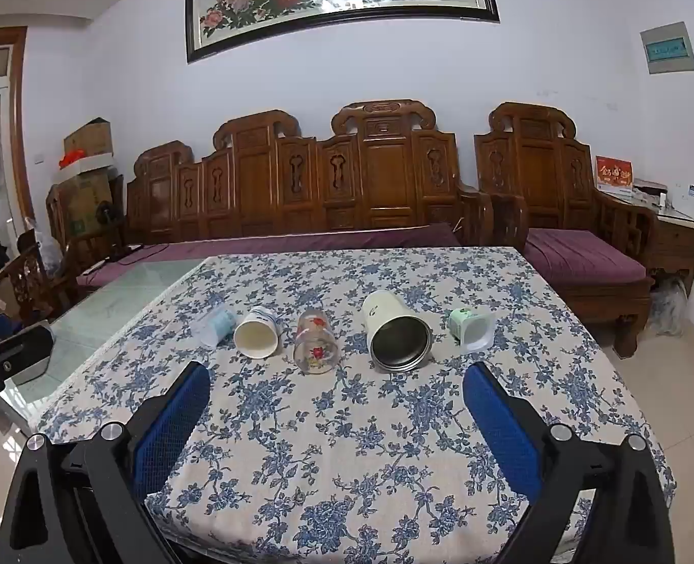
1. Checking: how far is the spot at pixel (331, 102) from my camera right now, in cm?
about 144.4 cm
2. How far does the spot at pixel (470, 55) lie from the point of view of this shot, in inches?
about 48.2 in
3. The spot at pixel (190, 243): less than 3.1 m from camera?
yes
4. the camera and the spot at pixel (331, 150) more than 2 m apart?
no
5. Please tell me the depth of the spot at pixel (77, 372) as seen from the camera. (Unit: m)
about 0.446 m
